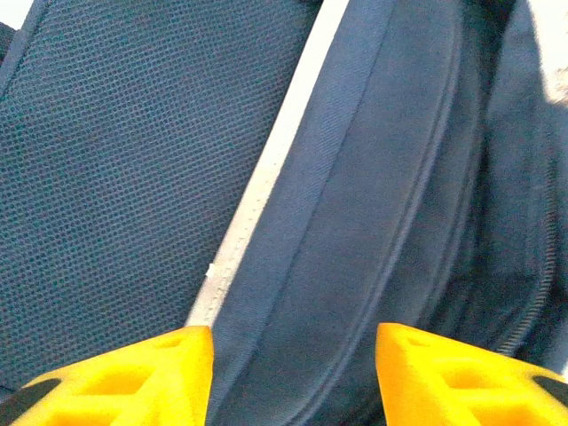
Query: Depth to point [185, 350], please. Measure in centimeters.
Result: Somewhere near 7.5 centimeters.
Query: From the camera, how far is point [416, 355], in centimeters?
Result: Maybe 7.1 centimeters.
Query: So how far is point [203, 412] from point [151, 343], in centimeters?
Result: It's about 2.3 centimeters.
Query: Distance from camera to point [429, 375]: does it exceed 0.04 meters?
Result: Yes
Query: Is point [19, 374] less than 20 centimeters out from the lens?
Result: Yes
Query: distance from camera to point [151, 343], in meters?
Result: It's about 0.079 meters away.
